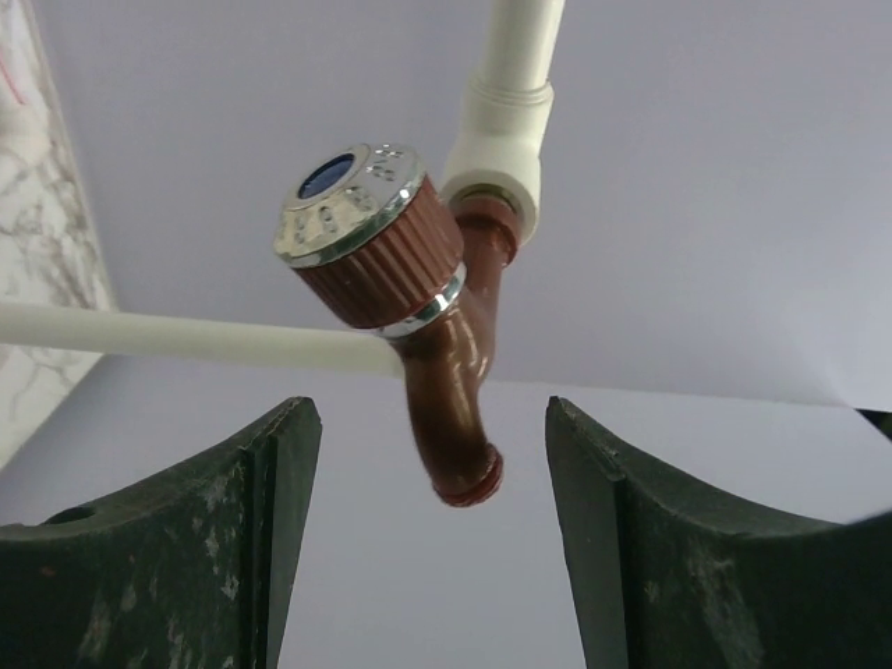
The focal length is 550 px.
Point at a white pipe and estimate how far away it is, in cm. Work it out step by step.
Location: (63, 328)
Endpoints: (199, 358), (202, 321)
Apparent size = sqrt((202 - 199)**2 + (358 - 321)**2) = 37 px
True size ~ 2.2 cm
Distance = focal length * true size / apparent size = 550 * 2.2 / 37 = 32.7 cm
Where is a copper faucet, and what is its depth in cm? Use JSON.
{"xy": [407, 265], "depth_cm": 11.6}
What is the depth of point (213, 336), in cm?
31.1
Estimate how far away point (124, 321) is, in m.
0.312
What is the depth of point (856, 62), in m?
0.477
